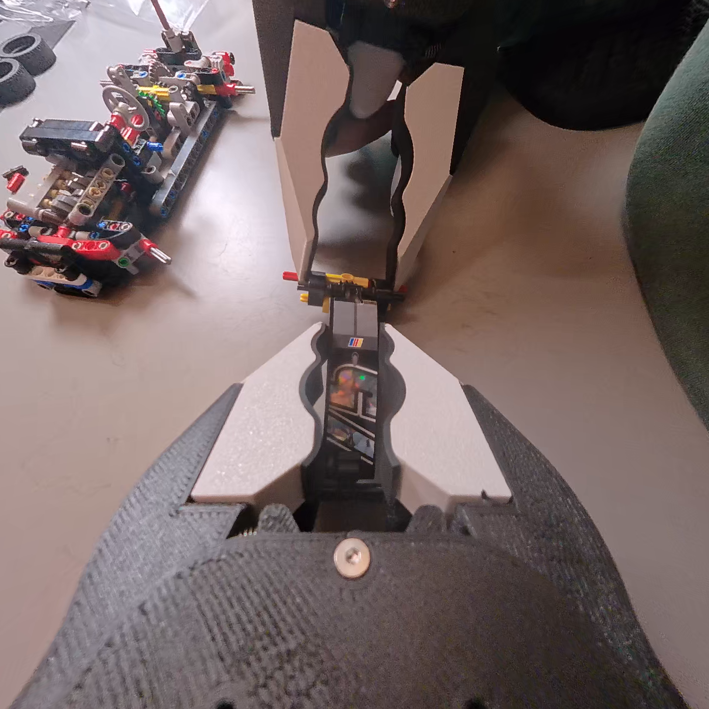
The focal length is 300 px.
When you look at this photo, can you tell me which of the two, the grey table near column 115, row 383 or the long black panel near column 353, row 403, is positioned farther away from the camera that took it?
The grey table is the more distant one.

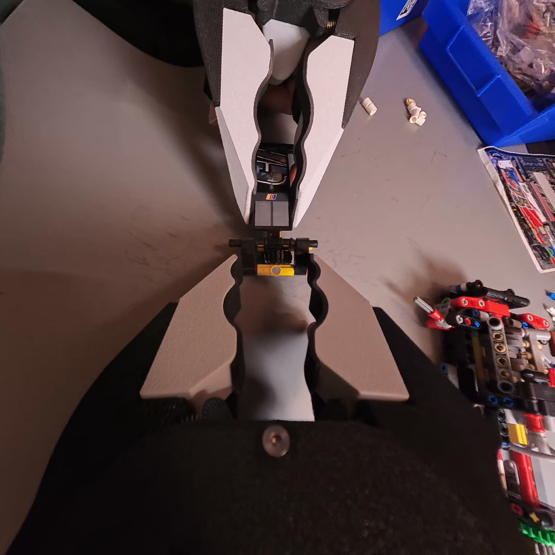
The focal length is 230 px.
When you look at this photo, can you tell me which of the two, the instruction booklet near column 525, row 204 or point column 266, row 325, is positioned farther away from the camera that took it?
The instruction booklet near column 525, row 204 is the more distant one.

